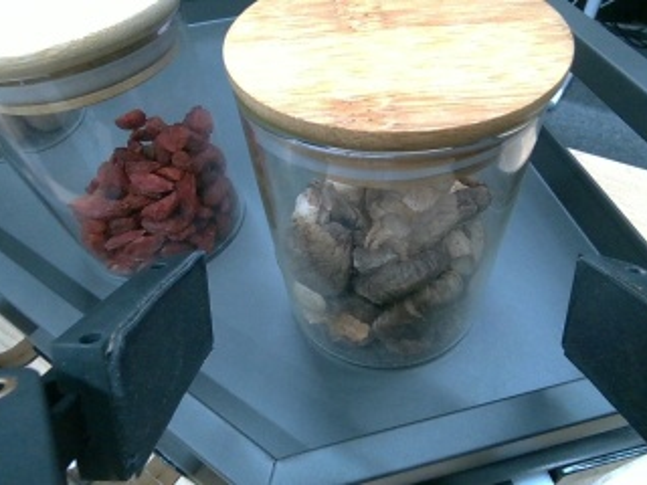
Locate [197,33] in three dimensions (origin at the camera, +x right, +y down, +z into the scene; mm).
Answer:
(-84, -141, 299)

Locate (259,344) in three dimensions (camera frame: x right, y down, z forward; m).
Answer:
(-0.020, 0.033, 0.143)

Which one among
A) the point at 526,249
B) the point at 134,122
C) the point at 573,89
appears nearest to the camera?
the point at 134,122

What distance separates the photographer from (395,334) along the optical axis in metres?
0.117

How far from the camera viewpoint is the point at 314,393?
131 millimetres

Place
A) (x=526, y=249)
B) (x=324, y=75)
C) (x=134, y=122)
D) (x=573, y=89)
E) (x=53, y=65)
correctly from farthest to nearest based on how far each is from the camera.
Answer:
(x=573, y=89) → (x=526, y=249) → (x=134, y=122) → (x=53, y=65) → (x=324, y=75)

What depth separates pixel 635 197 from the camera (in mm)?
325

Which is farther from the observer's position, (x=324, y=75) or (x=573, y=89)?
(x=573, y=89)

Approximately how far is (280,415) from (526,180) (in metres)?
0.132

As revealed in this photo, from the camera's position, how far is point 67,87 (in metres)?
0.107

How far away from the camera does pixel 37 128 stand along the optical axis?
0.380 ft

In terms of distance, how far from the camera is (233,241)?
6.76 inches

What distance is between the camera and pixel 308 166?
3.09 inches

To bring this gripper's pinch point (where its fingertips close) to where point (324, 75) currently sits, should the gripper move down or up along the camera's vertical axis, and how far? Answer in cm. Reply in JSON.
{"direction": "up", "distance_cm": 3.8}

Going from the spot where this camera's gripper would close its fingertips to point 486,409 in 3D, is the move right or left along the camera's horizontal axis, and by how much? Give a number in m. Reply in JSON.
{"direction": "right", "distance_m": 0.024}

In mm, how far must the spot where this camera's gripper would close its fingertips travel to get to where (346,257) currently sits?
19

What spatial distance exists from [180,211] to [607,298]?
124 millimetres

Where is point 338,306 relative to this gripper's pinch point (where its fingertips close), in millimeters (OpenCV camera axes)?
(-11, 8, 2)

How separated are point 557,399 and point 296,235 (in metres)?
0.074

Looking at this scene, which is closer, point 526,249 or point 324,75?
point 324,75

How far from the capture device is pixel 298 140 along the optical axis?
0.074 metres

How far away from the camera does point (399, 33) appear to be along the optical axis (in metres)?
0.085

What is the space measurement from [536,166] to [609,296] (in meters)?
0.118

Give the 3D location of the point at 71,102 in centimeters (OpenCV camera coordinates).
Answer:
(-6.2, -3.4, 11.1)

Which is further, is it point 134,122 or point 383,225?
point 134,122

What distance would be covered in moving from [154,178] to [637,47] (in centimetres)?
198.7

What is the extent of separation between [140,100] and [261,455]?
0.095m
